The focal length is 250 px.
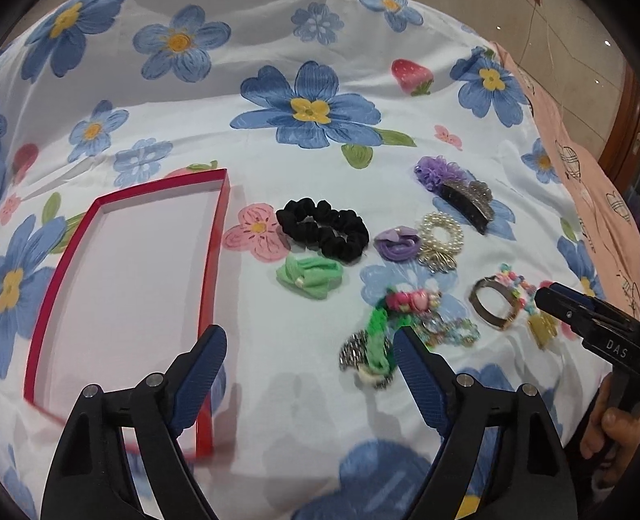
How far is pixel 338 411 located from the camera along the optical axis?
14.9 centimetres

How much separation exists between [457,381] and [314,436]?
11.2 cm

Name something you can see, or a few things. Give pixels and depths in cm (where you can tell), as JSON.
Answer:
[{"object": "green braided bracelet", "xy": [376, 341]}, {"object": "shallow red box", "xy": [213, 255], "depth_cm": 20.5}, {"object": "purple hair tie", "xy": [397, 242]}, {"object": "pearl bracelet", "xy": [439, 235]}, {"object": "green hair tie", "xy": [309, 277]}, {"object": "pink sheet", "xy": [586, 165]}]

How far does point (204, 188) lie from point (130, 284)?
147mm

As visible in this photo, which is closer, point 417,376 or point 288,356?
point 417,376

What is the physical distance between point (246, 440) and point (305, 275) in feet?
0.45

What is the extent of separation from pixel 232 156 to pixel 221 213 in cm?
12.4

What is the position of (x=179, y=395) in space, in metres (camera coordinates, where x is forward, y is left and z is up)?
(0.061, 0.044, -0.043)

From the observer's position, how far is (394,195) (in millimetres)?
304

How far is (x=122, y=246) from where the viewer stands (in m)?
0.22

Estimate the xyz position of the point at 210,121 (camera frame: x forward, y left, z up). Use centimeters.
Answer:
(35.3, 18.5, 23.7)

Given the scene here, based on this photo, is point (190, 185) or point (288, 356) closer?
point (288, 356)

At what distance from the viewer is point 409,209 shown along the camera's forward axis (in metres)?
0.29

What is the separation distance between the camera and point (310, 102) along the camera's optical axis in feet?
1.35

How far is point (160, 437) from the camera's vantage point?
4.4 cm

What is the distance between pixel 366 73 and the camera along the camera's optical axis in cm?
43.7

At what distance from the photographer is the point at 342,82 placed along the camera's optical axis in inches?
17.19

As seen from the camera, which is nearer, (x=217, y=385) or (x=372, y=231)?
(x=217, y=385)
